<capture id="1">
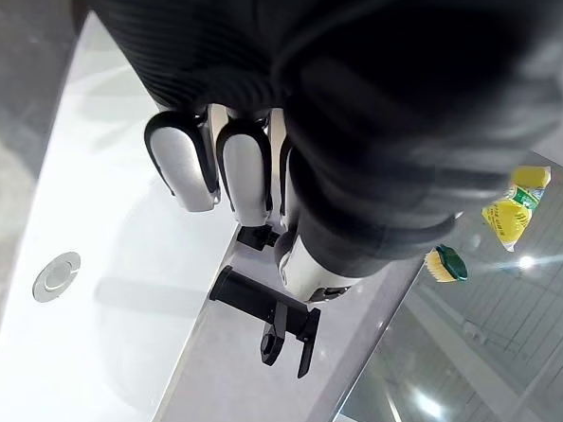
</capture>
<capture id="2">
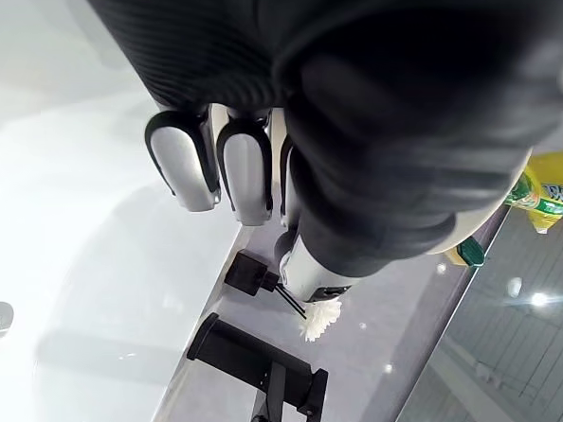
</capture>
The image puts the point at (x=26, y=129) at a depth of 157 mm.
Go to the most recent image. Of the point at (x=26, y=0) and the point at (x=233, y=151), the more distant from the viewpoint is the point at (x=26, y=0).
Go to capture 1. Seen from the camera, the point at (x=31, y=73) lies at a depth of 152 mm.
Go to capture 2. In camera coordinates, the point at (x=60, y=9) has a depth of 136 mm.
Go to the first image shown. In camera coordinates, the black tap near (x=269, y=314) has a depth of 488 mm.
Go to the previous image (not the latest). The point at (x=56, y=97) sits 170 mm from the camera.
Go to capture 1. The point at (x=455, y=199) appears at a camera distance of 60 mm.
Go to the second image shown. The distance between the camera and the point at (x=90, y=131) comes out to 190 mm.
